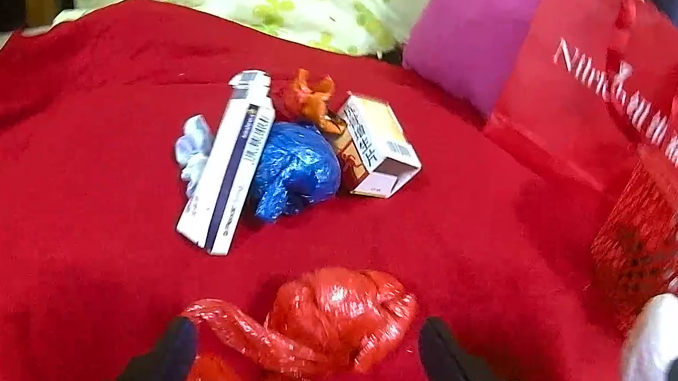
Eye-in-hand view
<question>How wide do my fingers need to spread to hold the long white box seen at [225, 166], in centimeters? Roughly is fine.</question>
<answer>3 cm or so.</answer>
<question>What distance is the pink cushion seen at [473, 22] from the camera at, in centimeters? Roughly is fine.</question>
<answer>It's roughly 48 cm from the lens.</answer>
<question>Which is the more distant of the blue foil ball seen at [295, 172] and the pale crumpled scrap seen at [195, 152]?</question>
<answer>I think the pale crumpled scrap.</answer>
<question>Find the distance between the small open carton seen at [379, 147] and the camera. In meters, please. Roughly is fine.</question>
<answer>0.25 m.</answer>
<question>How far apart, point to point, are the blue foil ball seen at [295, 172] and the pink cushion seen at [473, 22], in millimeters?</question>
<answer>Estimated: 521 mm.</answer>
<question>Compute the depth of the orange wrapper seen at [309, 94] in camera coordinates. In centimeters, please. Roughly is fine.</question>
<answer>I'd say 27 cm.</answer>
